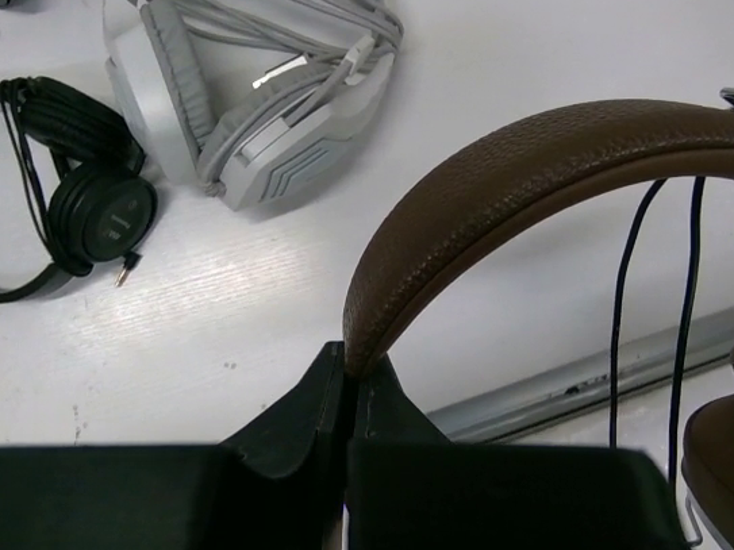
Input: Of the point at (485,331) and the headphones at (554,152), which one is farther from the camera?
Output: the point at (485,331)
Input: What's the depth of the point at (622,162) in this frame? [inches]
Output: 3.8 inches
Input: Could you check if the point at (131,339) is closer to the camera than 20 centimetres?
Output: no
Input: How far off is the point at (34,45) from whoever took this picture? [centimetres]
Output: 39.9 centimetres
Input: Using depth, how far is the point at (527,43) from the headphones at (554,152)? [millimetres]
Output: 381 millimetres
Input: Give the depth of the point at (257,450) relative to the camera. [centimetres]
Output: 7.6 centimetres
